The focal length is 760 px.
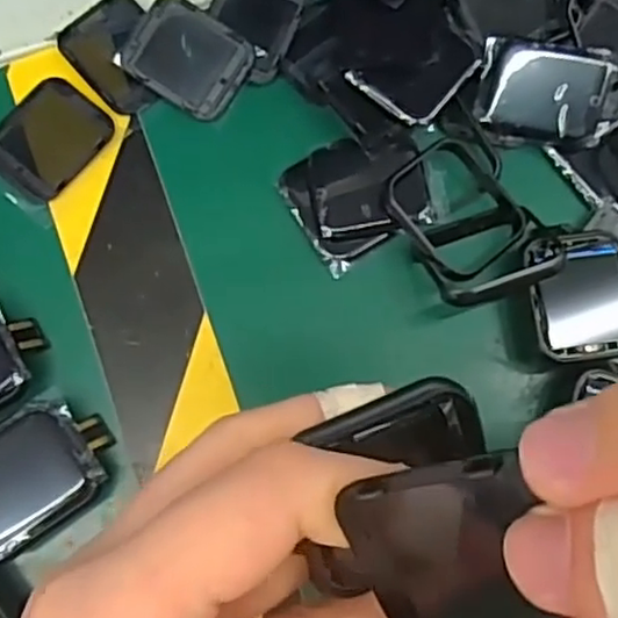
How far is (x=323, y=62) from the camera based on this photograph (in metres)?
0.27

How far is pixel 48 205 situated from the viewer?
0.857 ft

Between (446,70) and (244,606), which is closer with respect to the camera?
(244,606)

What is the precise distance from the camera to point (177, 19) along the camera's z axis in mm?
268

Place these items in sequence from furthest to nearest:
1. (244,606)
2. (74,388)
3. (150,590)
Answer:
(74,388)
(244,606)
(150,590)

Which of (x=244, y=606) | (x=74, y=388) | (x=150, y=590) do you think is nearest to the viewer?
(x=150, y=590)

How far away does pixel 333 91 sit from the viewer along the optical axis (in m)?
0.26

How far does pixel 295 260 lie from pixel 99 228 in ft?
0.23

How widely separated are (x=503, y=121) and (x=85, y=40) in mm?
151

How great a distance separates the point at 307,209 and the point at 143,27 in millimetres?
87

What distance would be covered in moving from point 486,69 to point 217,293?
0.12 metres

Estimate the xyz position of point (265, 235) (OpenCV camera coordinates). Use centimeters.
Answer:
(-1.5, -2.5, 26.2)

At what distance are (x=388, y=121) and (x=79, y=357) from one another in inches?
5.17

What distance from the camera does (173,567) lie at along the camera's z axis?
4.67 inches

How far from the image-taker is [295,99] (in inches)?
10.66

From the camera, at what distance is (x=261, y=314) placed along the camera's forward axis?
25.9 cm

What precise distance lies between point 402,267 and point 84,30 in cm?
14.1

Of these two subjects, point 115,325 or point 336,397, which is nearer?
point 336,397

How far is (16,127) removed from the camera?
0.27 metres

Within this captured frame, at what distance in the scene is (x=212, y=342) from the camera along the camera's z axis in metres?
0.26

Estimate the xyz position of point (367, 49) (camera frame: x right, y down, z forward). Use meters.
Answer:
(0.020, -0.089, 0.261)

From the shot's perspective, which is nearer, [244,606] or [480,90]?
[244,606]

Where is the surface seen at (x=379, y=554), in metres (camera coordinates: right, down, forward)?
(0.012, 0.043, 0.132)
